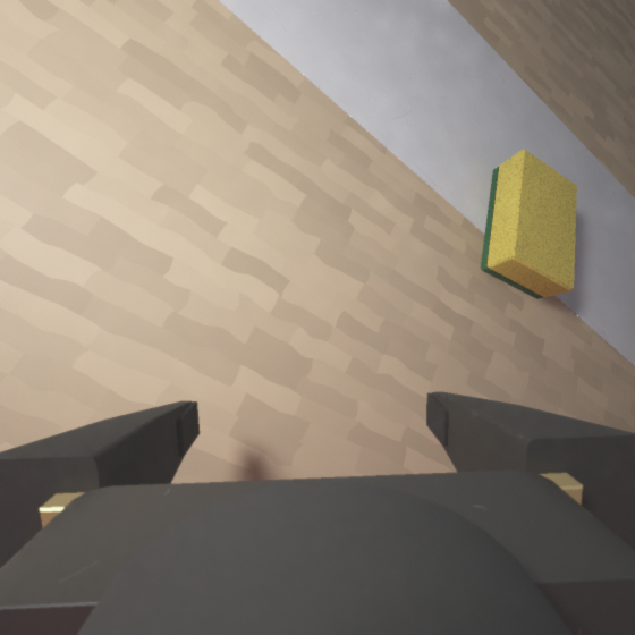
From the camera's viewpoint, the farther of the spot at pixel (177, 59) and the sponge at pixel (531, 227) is the sponge at pixel (531, 227).
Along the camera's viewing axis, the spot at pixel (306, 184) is 23.4 cm out.
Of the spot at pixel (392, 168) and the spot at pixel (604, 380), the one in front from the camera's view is the spot at pixel (392, 168).
